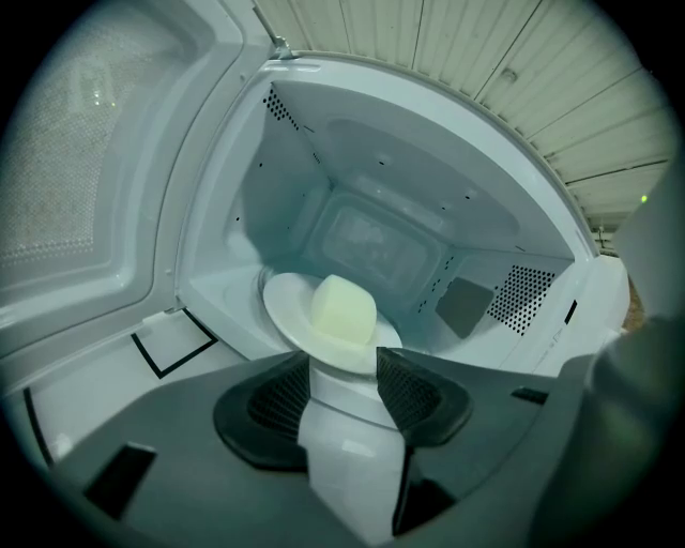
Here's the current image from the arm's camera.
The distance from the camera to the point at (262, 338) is 11 cm.
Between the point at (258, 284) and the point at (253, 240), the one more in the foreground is the point at (258, 284).
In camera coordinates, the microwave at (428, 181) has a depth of 16 cm.
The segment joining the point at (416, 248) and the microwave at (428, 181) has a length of 19 cm.
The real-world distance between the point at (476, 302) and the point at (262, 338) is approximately 24 cm.
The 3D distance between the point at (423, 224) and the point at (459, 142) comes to 23 cm.
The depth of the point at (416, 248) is 33 cm.
